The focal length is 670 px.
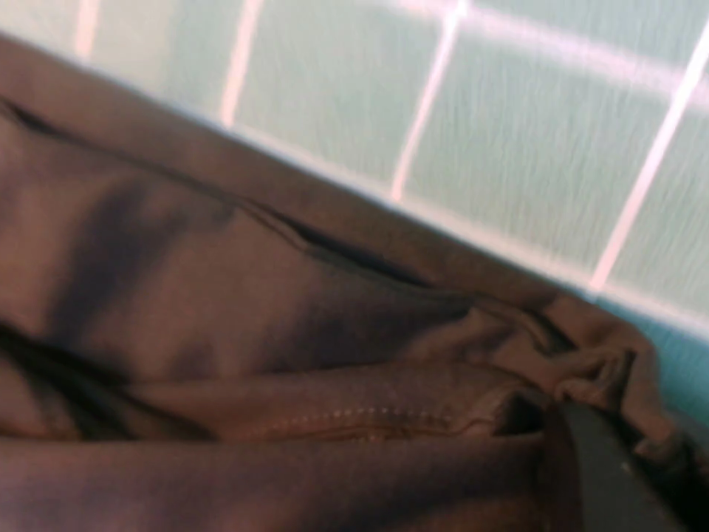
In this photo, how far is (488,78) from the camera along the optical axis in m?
0.143

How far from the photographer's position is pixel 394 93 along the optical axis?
152mm

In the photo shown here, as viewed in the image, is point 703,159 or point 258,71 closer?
point 703,159

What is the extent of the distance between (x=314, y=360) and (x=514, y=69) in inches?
3.03

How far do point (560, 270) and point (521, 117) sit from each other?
0.033 m

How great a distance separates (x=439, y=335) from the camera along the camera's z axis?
0.146 meters

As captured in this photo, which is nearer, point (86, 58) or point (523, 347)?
point (523, 347)

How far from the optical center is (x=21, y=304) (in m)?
0.174

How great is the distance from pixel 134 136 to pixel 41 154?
0.023 metres

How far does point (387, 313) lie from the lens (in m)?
0.149

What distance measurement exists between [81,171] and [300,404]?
0.264 feet

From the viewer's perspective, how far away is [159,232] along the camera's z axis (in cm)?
16.5

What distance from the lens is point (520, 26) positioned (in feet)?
0.456

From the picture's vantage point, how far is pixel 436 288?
0.490 ft

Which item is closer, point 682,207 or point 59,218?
point 682,207

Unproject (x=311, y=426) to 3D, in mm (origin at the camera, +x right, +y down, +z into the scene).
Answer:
(-10, 36, 148)

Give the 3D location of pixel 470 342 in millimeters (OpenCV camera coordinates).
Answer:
(25, 16, 143)

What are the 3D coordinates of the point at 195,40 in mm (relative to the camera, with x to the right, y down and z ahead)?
(-40, -57, 173)

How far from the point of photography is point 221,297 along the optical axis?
6.28 inches

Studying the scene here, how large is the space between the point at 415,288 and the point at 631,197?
4.8 cm
